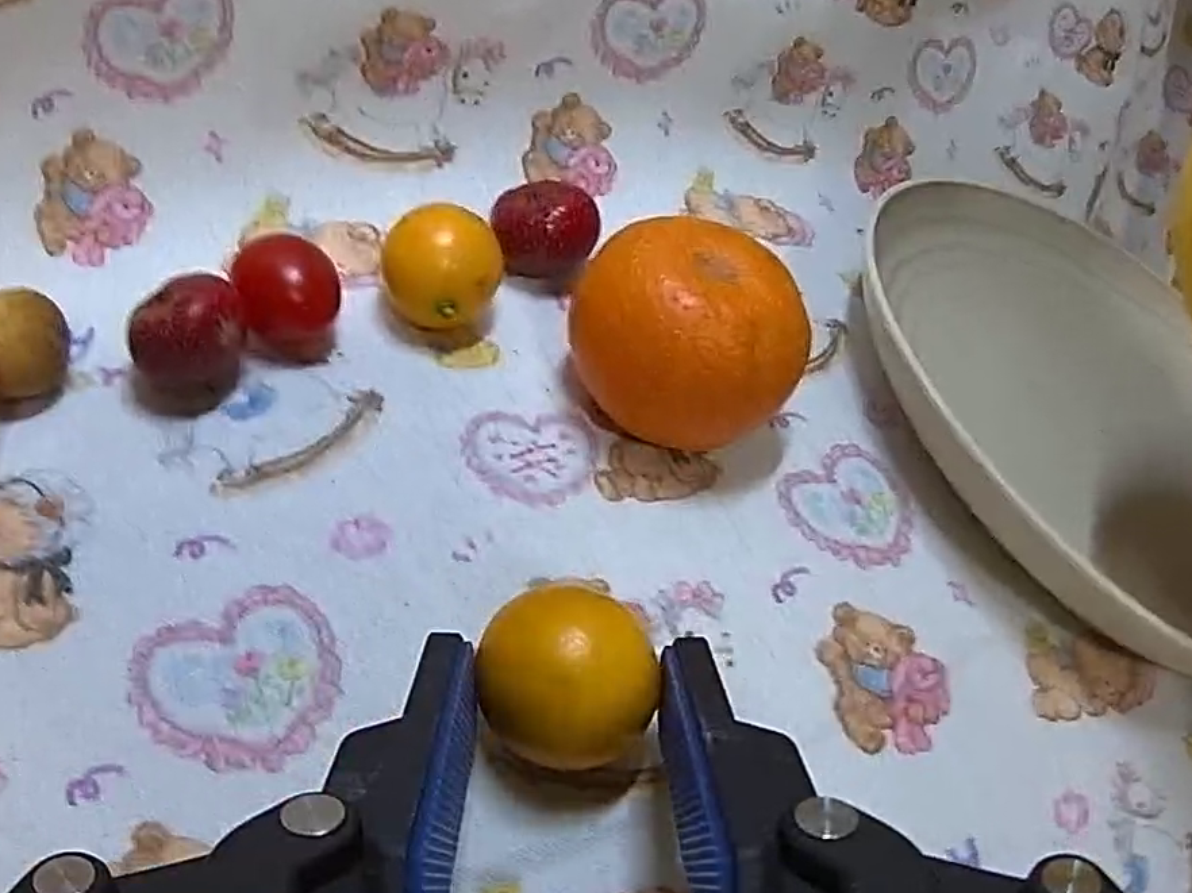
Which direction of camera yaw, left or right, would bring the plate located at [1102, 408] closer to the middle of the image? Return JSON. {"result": "right"}
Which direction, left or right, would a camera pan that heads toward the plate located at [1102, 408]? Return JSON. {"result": "right"}
